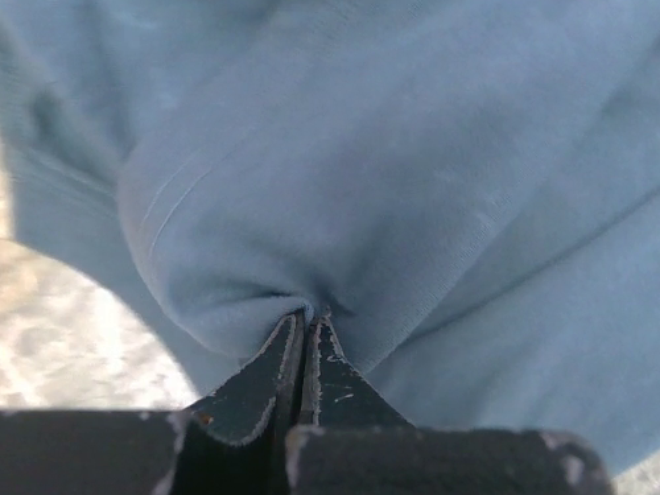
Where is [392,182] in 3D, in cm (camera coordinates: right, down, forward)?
(2.0, -2.0, 16.4)

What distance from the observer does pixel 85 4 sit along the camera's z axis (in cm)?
17.1

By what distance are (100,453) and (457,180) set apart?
148mm

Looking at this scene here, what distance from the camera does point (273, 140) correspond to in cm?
16.5

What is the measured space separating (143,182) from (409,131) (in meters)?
0.09

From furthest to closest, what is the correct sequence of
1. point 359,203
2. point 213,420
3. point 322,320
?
point 359,203 → point 322,320 → point 213,420

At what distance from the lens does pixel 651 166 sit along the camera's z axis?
0.18 metres

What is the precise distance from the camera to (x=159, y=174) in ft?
0.54

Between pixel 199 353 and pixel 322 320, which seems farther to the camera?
pixel 199 353

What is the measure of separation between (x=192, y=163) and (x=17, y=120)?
0.215 ft

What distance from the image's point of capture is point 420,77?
164 mm

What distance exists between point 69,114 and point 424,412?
0.16m

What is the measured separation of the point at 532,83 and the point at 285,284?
0.10 m

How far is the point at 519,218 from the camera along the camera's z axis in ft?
0.57

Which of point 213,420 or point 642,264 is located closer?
point 213,420

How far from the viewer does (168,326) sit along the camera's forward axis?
0.607 feet

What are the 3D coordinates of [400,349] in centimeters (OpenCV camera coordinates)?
(2.5, 3.7, 18.5)

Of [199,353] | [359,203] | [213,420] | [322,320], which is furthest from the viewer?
[199,353]

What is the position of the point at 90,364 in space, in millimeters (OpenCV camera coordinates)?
(-89, 44, 190)

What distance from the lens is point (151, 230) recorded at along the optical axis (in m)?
0.16

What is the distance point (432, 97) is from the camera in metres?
0.16

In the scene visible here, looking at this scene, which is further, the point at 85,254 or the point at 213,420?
the point at 85,254

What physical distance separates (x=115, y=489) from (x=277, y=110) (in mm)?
149
